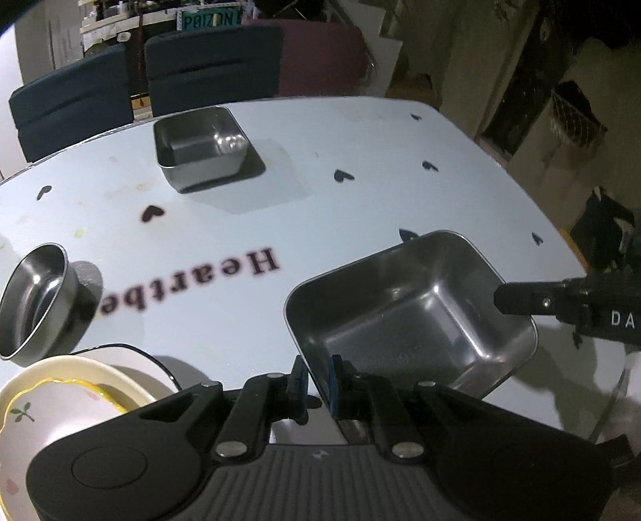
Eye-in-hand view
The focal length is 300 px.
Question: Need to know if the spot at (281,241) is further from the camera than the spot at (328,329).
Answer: yes

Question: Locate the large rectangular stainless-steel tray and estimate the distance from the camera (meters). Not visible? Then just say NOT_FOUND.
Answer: (413,317), 0.204 meters

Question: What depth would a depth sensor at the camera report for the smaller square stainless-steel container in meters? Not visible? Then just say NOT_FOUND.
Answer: about 0.342 meters

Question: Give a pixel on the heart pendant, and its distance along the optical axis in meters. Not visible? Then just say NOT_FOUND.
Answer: NOT_FOUND

